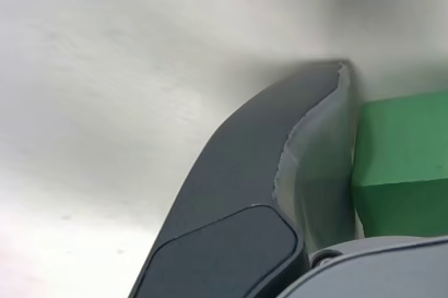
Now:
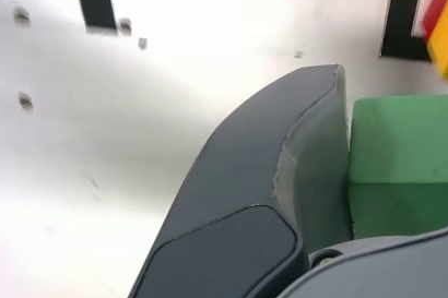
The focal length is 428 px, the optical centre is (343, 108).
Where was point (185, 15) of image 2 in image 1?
out of view
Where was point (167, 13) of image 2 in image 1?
out of view
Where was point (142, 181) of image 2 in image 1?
[39, 12]
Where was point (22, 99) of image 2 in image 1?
out of view
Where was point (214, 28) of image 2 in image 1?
out of view
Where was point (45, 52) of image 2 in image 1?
out of view
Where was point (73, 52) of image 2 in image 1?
out of view
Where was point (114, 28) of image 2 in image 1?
out of view
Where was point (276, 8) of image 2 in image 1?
out of view
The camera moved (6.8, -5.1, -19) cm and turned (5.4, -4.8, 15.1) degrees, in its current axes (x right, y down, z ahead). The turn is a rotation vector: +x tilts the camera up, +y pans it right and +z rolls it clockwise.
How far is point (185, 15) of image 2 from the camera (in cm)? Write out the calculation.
Match in image 1: out of view, so can't triangulate
Depth: about 26.6 cm
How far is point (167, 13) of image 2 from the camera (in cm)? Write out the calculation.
Match in image 1: out of view, so can't triangulate
Depth: about 26.5 cm
